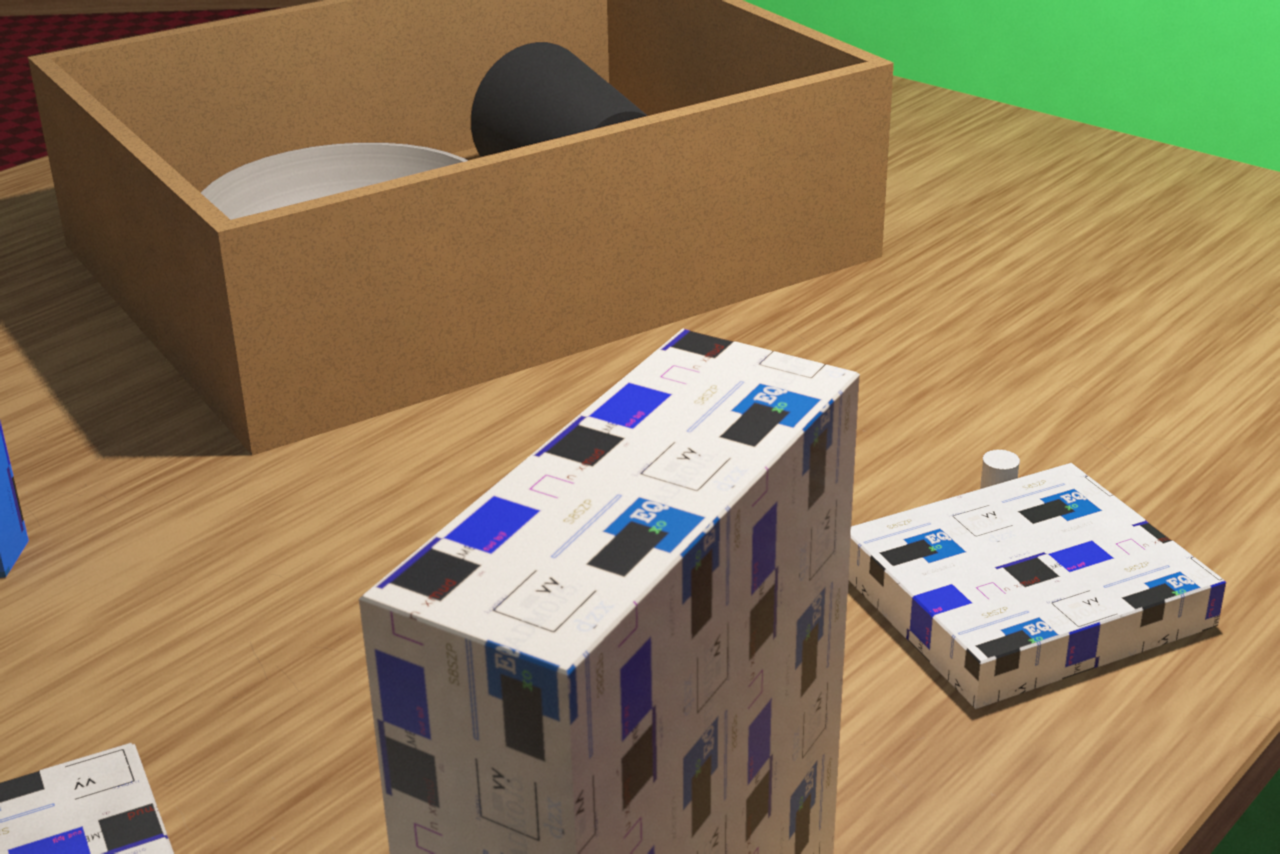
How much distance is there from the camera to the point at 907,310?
981 millimetres

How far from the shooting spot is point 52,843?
1.976 feet

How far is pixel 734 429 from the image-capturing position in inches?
19.20

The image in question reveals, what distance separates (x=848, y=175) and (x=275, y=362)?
0.353 meters

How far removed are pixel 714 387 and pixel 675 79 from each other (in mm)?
687

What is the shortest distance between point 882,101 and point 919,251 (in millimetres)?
103

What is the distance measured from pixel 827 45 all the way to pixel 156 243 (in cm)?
39.6

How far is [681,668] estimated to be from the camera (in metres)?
0.453

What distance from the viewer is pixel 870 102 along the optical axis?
98.4cm

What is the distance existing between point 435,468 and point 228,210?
0.860 feet

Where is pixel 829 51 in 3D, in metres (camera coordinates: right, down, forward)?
(0.110, -0.218, 1.011)

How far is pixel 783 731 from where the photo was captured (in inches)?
21.07

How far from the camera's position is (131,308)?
980 mm

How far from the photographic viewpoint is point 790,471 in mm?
486

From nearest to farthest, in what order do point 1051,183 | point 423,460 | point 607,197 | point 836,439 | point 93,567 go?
1. point 836,439
2. point 93,567
3. point 423,460
4. point 607,197
5. point 1051,183

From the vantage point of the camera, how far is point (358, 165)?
41.58 inches

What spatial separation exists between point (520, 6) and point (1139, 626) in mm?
653

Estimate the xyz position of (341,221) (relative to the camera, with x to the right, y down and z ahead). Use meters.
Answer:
(-0.142, -0.098, 0.830)

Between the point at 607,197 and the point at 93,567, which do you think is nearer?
the point at 93,567

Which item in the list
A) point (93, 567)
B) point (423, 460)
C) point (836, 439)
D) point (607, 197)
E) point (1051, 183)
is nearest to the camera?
point (836, 439)

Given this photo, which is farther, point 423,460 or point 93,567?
point 423,460

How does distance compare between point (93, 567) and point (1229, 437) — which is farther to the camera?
point (1229, 437)

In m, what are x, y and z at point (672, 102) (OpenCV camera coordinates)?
(0.022, -0.218, 1.171)
